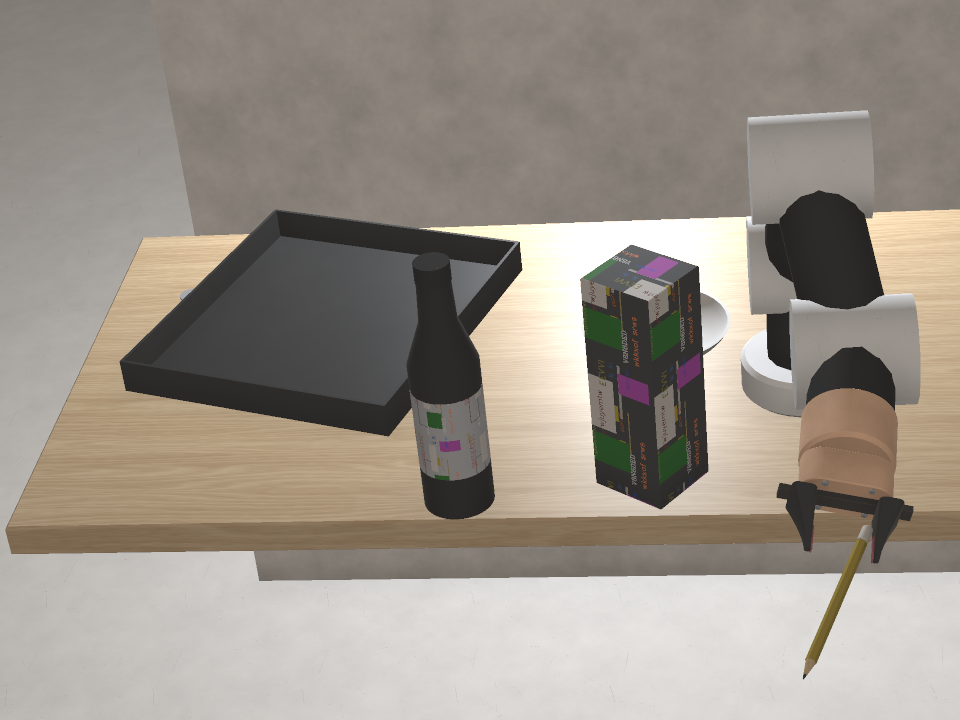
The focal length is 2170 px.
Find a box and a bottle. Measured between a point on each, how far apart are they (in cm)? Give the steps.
Box: pixel (646, 374), depth ≈ 173.4 cm
Bottle: pixel (447, 399), depth ≈ 175.3 cm
Offset in the image plane ≈ 16.0 cm
Depth offset = 175.3 - 173.4 = 1.9 cm
Straight-line distance = sqrt(offset in the image plane^2 + depth offset^2) = sqrt(16.0^2 + 1.9^2) = 16.1 cm
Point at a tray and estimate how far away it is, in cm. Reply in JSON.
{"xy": [314, 320], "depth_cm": 211.1}
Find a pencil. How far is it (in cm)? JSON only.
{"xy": [837, 599], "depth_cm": 150.7}
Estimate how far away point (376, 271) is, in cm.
218.2
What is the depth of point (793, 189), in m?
1.668
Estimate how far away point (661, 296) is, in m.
1.706
